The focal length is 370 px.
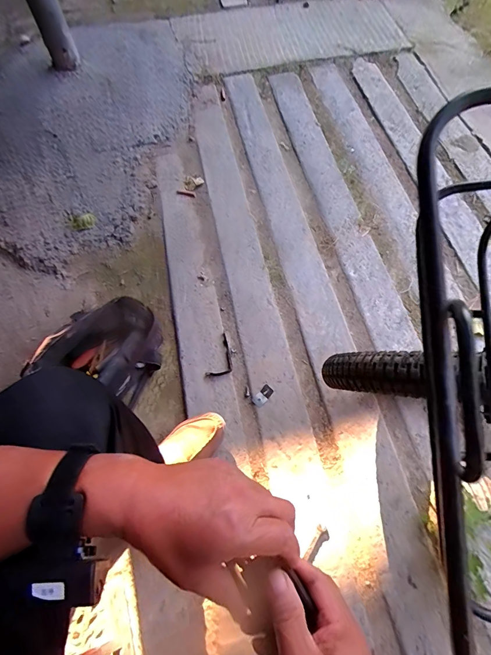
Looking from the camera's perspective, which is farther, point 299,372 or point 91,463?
point 299,372

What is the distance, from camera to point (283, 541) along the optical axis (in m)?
0.28

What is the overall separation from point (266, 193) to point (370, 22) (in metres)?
0.95

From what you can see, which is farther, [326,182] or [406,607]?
[326,182]

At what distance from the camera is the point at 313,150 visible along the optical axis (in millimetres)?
1161

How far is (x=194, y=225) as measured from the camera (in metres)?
1.07

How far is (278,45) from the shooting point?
1359 mm

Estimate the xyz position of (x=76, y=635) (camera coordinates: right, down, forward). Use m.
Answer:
(-0.301, 0.549, 0.653)

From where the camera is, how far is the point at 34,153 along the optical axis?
48.76 inches

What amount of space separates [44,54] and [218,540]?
5.211 ft

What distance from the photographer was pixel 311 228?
1.03 meters

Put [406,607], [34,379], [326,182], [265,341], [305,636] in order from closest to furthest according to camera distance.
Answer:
[305,636]
[34,379]
[406,607]
[265,341]
[326,182]

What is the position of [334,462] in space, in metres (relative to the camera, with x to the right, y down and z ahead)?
(0.185, 0.282, 0.763)

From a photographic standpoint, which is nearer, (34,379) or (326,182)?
(34,379)

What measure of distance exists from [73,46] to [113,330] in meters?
0.96

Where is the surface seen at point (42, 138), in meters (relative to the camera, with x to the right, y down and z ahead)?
(-0.672, -0.628, 1.215)

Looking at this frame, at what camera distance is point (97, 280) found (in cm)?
102.2

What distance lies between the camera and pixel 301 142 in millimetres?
1164

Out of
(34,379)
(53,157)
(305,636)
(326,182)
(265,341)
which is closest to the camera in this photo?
(305,636)

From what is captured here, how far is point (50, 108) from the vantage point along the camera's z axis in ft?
4.17

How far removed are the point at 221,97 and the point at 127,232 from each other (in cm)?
61.3

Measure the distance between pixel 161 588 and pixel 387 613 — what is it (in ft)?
1.34

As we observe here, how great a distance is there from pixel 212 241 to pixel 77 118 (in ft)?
2.15
